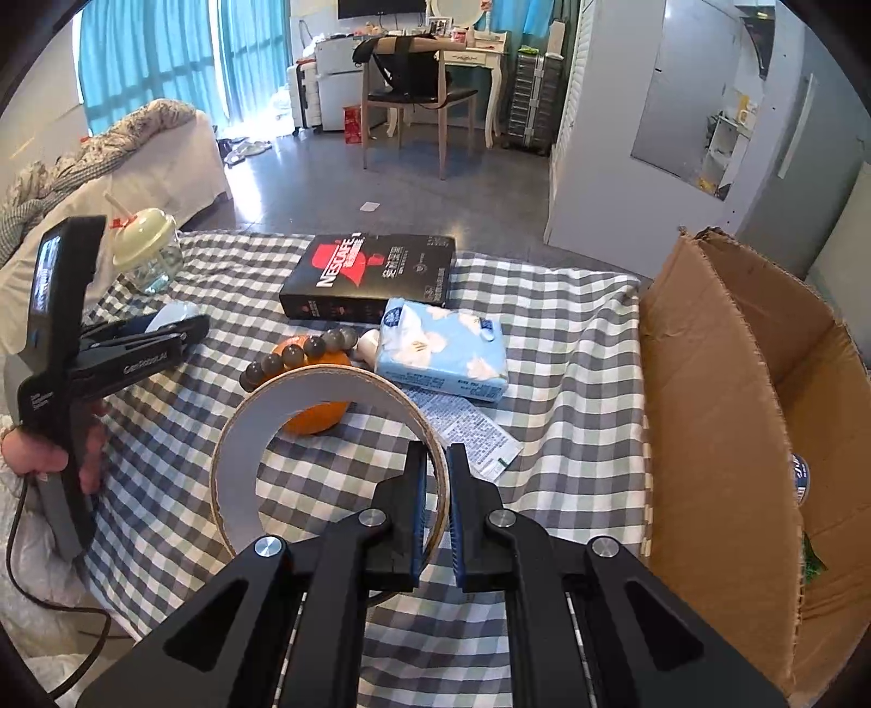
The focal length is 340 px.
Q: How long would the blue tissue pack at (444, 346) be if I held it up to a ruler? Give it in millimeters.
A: 74 mm
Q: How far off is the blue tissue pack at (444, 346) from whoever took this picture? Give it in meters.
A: 0.187 m
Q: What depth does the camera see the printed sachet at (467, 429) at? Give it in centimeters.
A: 18.6 cm
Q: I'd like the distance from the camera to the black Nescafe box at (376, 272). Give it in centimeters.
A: 23.0 cm
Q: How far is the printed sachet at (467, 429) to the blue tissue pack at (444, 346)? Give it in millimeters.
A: 49 mm
